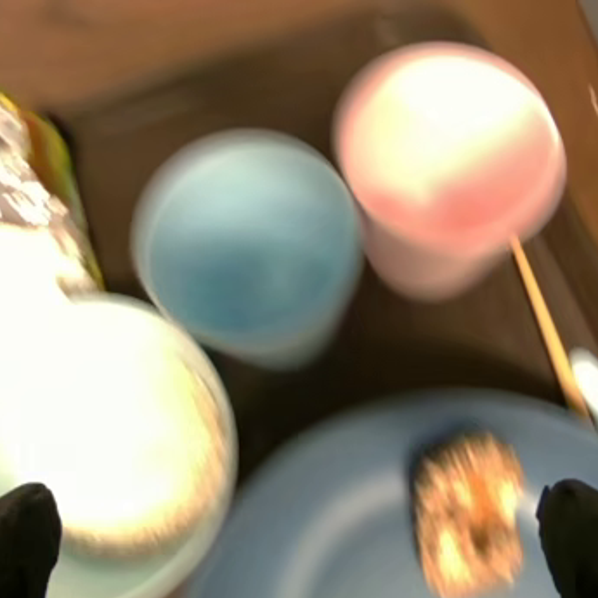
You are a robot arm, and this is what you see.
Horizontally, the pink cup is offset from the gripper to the right.
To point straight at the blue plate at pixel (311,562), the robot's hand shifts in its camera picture down.
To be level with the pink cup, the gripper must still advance 16.6 cm.
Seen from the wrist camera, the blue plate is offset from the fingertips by 0.4 cm to the right.
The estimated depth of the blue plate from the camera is 23.1 cm.
